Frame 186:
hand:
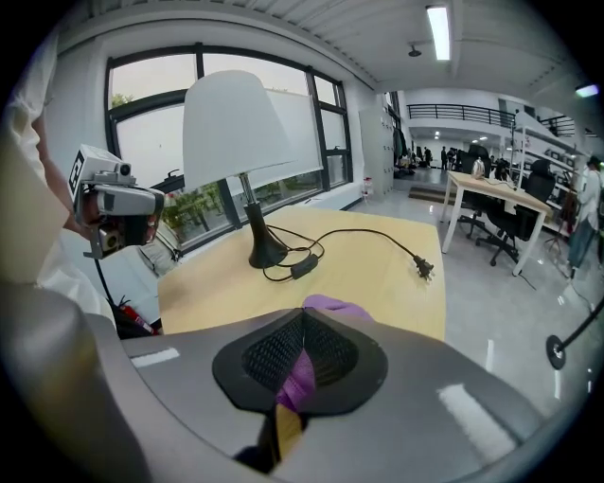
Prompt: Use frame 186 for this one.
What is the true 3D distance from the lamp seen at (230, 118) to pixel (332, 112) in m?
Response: 2.99

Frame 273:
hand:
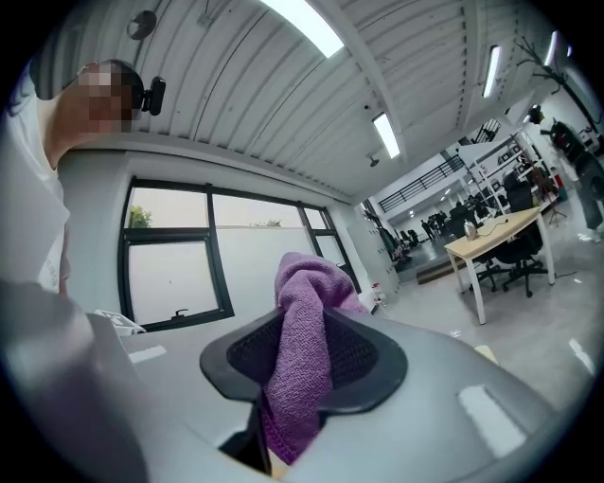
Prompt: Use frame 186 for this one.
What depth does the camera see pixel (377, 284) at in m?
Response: 0.22

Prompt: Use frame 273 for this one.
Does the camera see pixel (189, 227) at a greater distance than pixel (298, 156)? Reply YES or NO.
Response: NO

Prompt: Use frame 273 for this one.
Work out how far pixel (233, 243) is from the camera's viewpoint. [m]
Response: 1.61

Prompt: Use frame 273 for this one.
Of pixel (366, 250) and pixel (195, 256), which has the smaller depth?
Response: pixel (195, 256)

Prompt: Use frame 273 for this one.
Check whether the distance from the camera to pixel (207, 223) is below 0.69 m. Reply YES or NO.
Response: NO

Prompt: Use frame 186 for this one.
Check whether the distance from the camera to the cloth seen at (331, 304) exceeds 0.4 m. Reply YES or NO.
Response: NO

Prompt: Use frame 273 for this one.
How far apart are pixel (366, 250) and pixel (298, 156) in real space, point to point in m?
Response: 2.21

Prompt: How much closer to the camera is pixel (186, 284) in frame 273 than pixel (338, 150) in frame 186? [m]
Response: 1.32

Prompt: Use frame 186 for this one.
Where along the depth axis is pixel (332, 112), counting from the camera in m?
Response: 2.05

